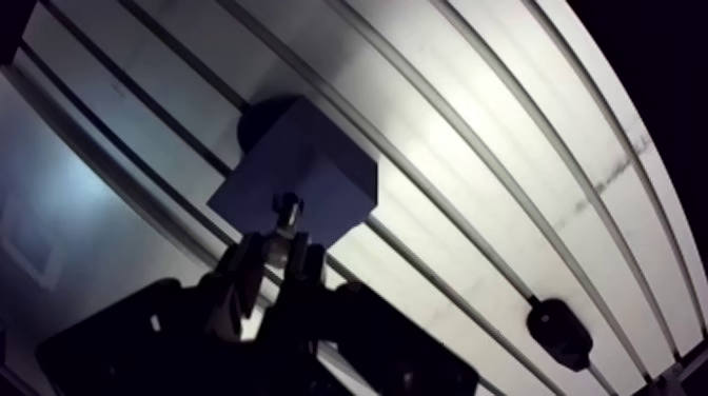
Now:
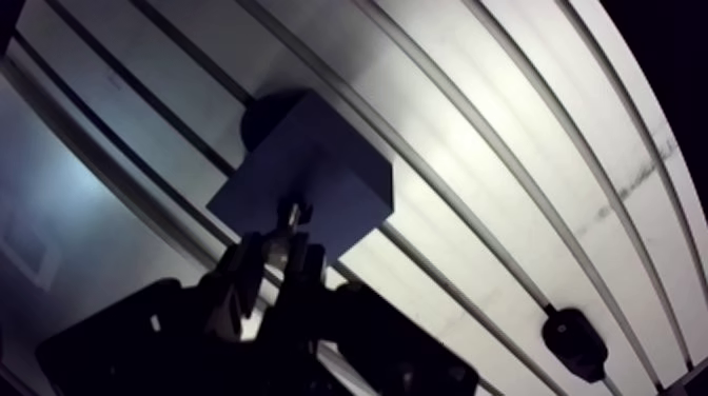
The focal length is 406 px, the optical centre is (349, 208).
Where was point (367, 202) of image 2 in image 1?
[353, 198]
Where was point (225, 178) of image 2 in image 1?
[223, 178]
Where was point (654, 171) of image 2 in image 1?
[629, 165]
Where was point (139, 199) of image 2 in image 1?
[142, 200]
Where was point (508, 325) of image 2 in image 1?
[493, 316]
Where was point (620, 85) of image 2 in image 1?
[592, 85]
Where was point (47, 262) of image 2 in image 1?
[52, 263]
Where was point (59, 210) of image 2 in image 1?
[65, 211]
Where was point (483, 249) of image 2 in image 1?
[465, 242]
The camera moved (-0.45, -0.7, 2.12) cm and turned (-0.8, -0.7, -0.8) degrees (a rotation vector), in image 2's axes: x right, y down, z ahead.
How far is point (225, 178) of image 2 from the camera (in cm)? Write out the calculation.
Match in image 1: (223, 178)
Lens distortion: small
Corrected for the turn = (223, 178) rotated by (0.8, 0.7, 0.8) degrees = (229, 171)
Parallax in y = 171 - 178 = -7 px, too small to triangulate
Depth by eye ≈ 28.5 cm
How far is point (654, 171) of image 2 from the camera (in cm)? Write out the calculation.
Match in image 1: (629, 165)
Lens distortion: too large to triangulate
Depth by eye ≈ 25.2 cm
